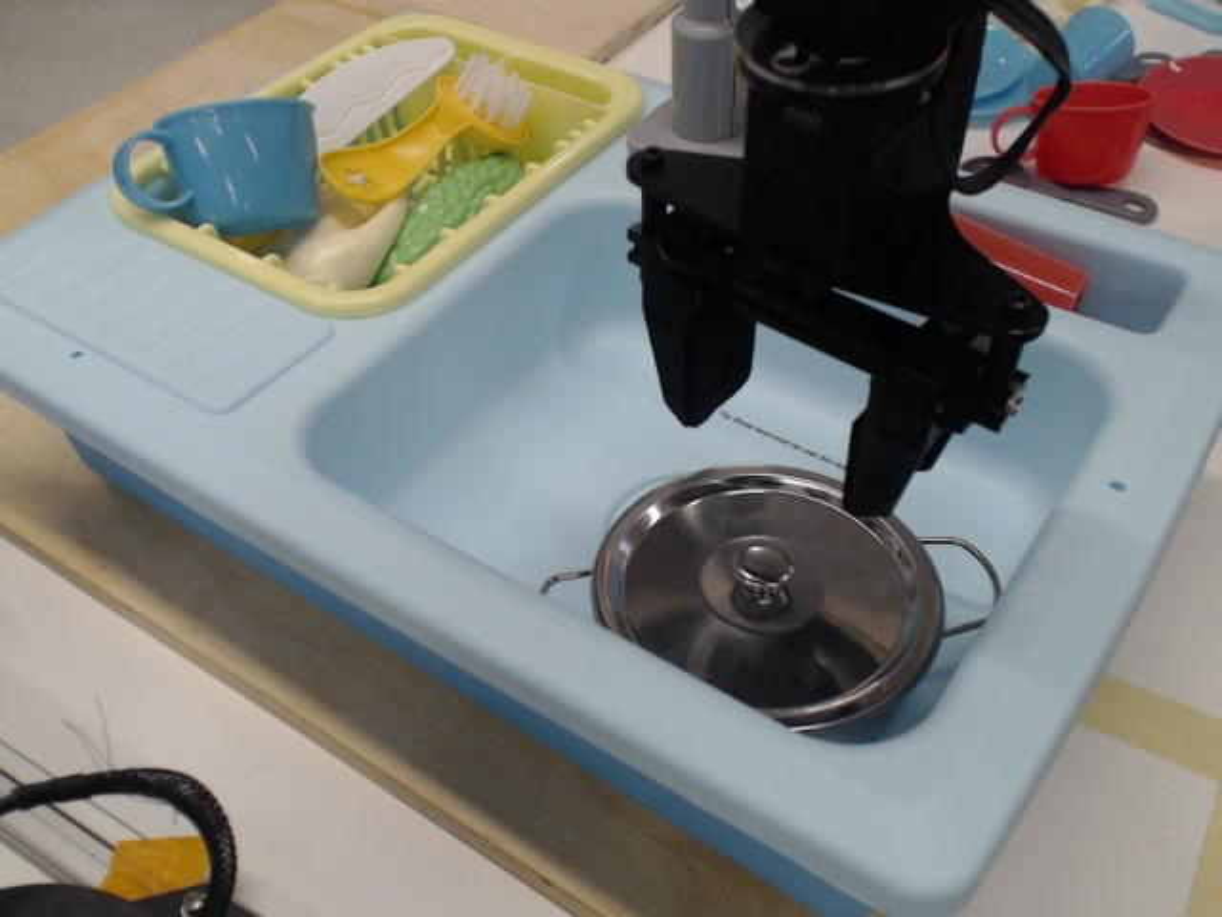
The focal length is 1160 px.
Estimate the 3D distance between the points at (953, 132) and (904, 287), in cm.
3.8
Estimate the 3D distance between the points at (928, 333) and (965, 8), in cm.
6.7
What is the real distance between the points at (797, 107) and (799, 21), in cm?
1.5
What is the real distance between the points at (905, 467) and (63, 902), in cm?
21.4
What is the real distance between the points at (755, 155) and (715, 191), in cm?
2.8
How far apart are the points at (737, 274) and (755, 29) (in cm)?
6.4
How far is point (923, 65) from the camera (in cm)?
20.9
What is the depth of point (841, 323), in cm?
25.8
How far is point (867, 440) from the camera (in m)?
0.260
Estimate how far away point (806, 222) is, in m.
0.237
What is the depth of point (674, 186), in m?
0.265
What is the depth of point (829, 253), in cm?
23.8
